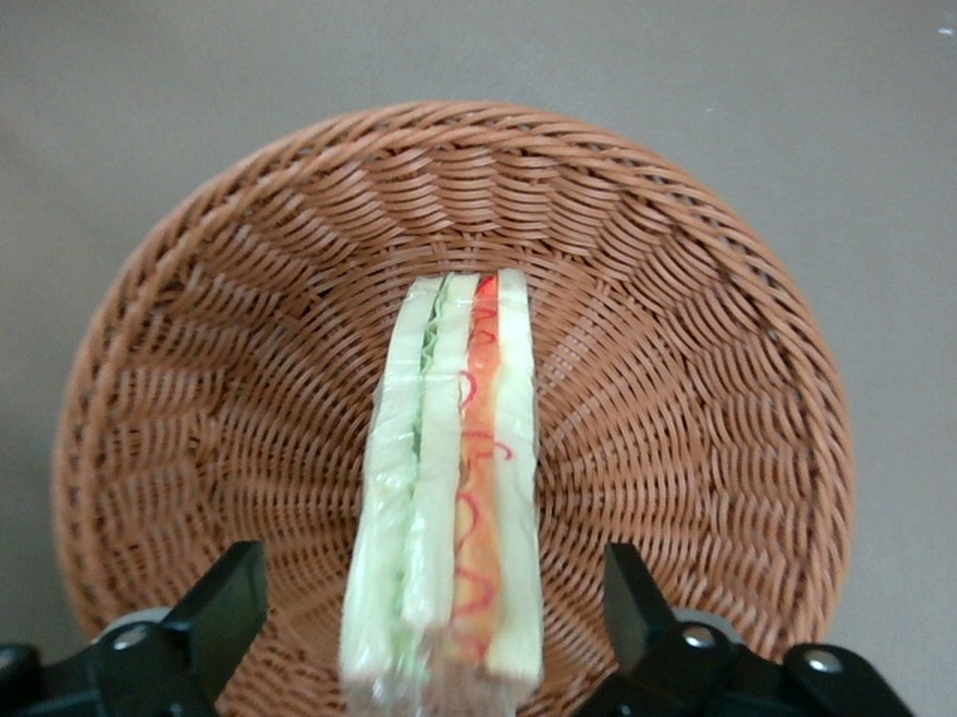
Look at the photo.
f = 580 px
**What three-part shift, in the hand's frame, reaches the basket near (x=226, y=374) (cm)? Reply in plain English.**
To bring the fingertips to the basket near (x=226, y=374), the gripper must move 9.7 centimetres left, 3.5 centimetres up and 9.1 centimetres forward.

